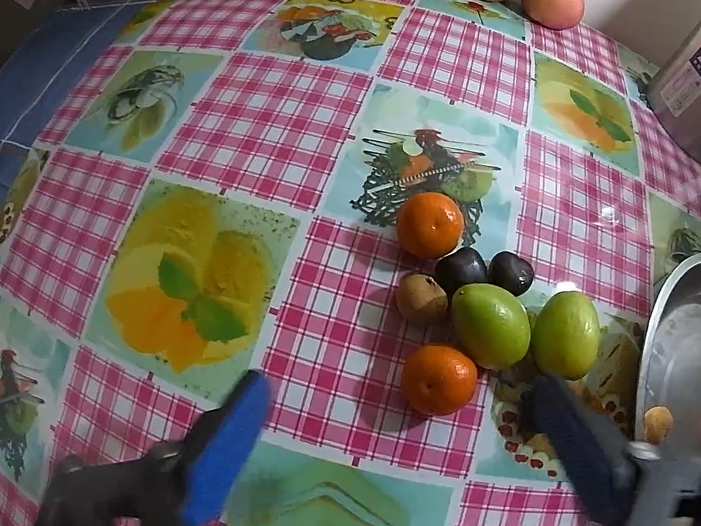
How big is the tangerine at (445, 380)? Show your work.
True span ~ 3.4 cm
Opposite edges: (402, 375), (475, 384)
Span in pixels = sqrt((475 - 402)**2 + (384 - 375)**2) = 74 px
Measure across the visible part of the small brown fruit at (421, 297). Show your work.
True span ~ 2.5 cm
Opposite edges: (421, 274), (421, 324)
Span in pixels = 324 - 274 = 50 px
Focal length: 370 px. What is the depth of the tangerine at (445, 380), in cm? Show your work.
Distance from the camera = focal length * true span / span in pixels = 370 * 3.4 / 74 = 17.0 cm
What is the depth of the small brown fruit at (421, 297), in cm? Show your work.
Distance from the camera = focal length * true span / span in pixels = 370 * 2.5 / 50 = 18.5 cm
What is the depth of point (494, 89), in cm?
26.3
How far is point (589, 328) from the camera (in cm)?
17.5
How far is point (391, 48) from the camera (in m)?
0.261
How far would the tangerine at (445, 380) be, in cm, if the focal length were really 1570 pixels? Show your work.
Distance from the camera = focal length * true span / span in pixels = 1570 * 3.4 / 74 = 72.1 cm
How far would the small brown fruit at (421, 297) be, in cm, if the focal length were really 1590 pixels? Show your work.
Distance from the camera = focal length * true span / span in pixels = 1590 * 2.5 / 50 = 79.5 cm
